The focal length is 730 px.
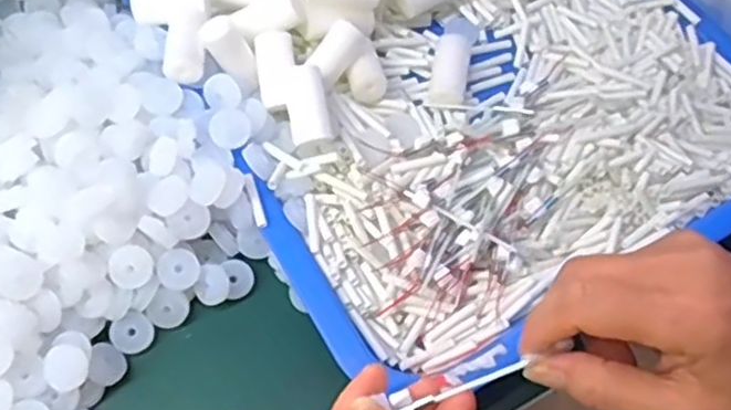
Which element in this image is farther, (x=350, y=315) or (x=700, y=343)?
(x=350, y=315)

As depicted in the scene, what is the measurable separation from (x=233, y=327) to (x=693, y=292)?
0.222 m

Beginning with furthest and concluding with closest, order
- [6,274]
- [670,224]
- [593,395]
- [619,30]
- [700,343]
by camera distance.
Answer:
[619,30] > [670,224] > [6,274] > [593,395] > [700,343]

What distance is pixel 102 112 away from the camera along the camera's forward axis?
384 millimetres

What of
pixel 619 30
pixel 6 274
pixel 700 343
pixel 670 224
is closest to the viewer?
pixel 700 343

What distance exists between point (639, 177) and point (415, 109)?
0.131 metres

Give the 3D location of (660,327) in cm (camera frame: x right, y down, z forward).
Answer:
(10.8, 4.5, 26.6)

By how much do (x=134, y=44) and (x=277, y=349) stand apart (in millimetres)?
186

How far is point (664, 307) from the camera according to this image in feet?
0.874

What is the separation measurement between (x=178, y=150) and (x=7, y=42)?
0.127 meters

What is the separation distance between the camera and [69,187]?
1.189ft

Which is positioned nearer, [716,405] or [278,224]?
[716,405]

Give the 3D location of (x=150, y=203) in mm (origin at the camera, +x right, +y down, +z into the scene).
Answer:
(-106, 0, 364)

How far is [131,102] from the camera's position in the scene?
38.7 centimetres

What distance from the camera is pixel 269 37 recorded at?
1.319 feet

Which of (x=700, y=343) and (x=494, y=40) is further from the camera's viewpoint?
(x=494, y=40)

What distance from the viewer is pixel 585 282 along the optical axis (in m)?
0.281

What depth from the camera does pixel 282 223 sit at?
0.374 meters

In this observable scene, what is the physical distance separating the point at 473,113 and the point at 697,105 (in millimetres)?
129

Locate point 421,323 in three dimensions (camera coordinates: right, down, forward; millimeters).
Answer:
(29, 60, 372)

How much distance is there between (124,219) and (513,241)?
0.198 meters

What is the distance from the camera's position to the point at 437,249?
1.228ft

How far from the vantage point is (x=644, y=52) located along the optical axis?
0.444 meters
